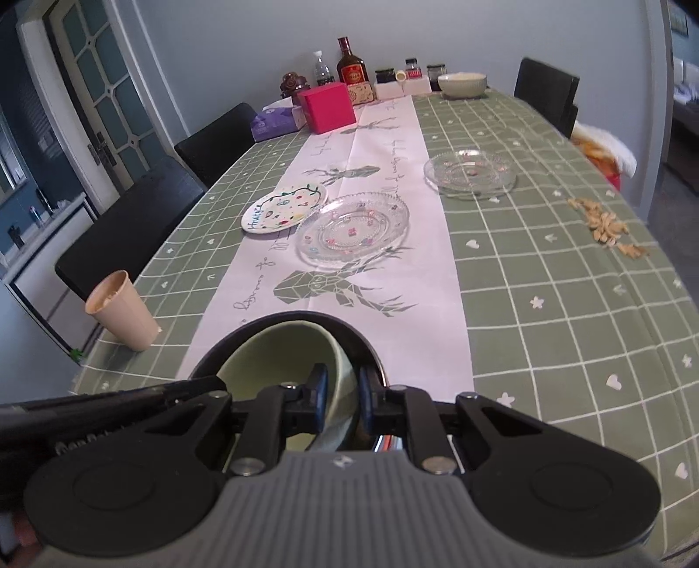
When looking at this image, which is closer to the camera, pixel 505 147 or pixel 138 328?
pixel 138 328

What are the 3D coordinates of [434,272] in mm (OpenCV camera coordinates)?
(91, -21, 323)

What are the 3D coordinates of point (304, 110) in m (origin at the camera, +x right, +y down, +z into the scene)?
(-0.106, -0.496, 0.781)

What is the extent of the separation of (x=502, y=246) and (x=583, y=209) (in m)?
0.15

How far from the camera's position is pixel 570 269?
0.28 metres

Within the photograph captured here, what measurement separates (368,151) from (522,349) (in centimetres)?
49.9

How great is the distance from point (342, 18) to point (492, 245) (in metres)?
1.01

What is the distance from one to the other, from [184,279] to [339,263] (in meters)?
0.24

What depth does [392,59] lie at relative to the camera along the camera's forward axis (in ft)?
2.94

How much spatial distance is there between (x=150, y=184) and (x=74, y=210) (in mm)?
1388

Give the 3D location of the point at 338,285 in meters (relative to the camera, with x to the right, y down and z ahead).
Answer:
(-0.006, -0.008, 0.343)

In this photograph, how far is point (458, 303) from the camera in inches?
11.33

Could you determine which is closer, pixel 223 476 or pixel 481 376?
pixel 223 476

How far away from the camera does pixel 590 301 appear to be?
0.24 meters

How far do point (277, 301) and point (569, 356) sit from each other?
294mm

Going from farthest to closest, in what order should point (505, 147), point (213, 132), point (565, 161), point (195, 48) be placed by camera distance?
point (195, 48) > point (213, 132) > point (505, 147) > point (565, 161)

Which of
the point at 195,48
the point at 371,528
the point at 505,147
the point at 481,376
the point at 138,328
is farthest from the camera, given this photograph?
the point at 195,48

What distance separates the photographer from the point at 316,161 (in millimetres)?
635

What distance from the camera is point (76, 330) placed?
137.4 cm

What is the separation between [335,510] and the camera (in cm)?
4.5

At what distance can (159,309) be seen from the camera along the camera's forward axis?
1.336ft

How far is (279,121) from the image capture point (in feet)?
2.78

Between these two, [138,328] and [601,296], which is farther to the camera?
[138,328]
